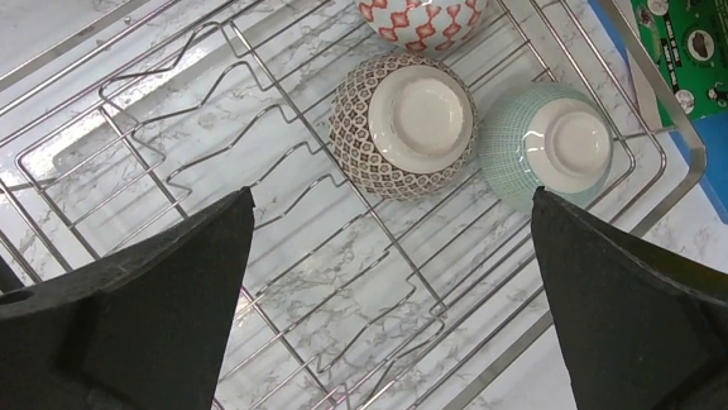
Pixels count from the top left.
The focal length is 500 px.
Please estimate how far the pale green bowl at <509, 173> lies ahead of the gripper tips along its pointing axis. Tell me briefly.
Still 141 mm.
How much reach is still needed along the approach axis to get level with the dish rack at <383, 309>? Tell me briefly.
Approximately 73 mm.
I want to know the distance between the gripper fingertips and the grey-brown patterned bowl at <372, 115>. Tell me briefly.
Around 185 mm, I'd say.
